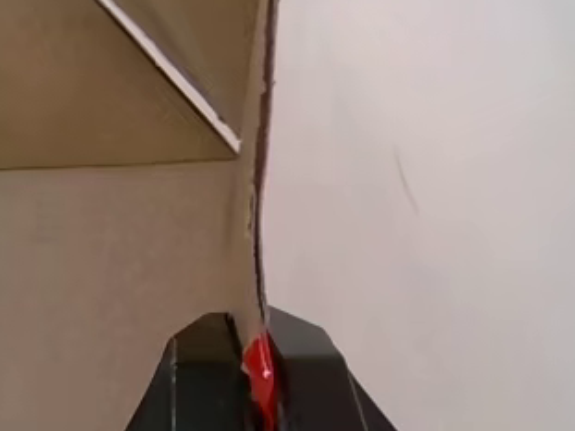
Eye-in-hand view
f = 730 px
How far off is the red tape at pixel (256, 378) from whoever took this picture? (Unit: millimeters) No need to be exact.
Answer: 71
How far does the camera sit from the surface at (346, 387)? (Unit: millimeters) No need to be exact.
Answer: 71
Give the depth of the surface at (365, 141) relative to the camera. (Unit: millimeters) No need to be exact.
Answer: 230
How much further from the lens than the surface at (139, 135) is the surface at (413, 352)? (Unit: millimeters) No need to be exact.
Answer: 74
Can you tell how far the surface at (74, 258) is from the camera? (Unit: millimeters) No need to be exact.
Answer: 141
Where along the depth axis is the surface at (52, 93), counting from the camera? (Unit: millimeters) No need to be exact.
Answer: 132
How far off is the red tape at pixel (256, 378) from the surface at (74, 258)? (Unit: millimeters) No need to be exact.
Answer: 80
